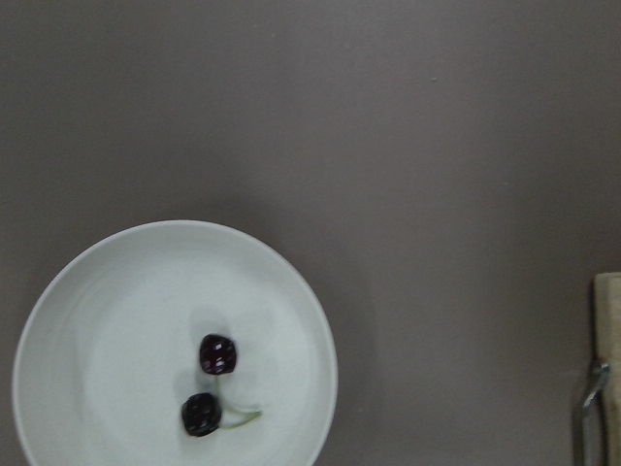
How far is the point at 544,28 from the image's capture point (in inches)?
13.17

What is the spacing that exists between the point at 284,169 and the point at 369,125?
6.8cm

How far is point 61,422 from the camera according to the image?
278 mm

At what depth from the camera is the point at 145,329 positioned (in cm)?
29.5

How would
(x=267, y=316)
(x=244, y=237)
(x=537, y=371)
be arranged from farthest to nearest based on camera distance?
(x=537, y=371)
(x=267, y=316)
(x=244, y=237)

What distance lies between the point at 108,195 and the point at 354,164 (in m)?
0.170

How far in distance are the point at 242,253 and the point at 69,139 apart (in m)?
0.142

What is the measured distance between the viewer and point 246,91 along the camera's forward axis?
1.029 ft

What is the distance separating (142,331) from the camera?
0.967ft

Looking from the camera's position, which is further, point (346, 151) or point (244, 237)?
point (346, 151)

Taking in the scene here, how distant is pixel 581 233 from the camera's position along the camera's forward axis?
330 mm

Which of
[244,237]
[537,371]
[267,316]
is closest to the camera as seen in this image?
[244,237]

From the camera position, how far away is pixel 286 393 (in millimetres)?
299

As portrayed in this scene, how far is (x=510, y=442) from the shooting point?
317mm

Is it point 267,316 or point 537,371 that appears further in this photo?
point 537,371

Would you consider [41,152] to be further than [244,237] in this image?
Yes

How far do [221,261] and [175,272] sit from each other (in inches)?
1.25

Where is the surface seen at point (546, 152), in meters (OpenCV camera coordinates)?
(0.173, -0.058, 0.330)

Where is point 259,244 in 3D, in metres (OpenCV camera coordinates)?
(-0.032, 0.008, 0.279)

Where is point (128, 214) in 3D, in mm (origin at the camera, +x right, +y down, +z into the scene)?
(-124, -12, 303)

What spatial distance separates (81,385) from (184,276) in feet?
0.311

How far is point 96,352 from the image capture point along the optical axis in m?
0.291

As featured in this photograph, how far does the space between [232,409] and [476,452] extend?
174mm
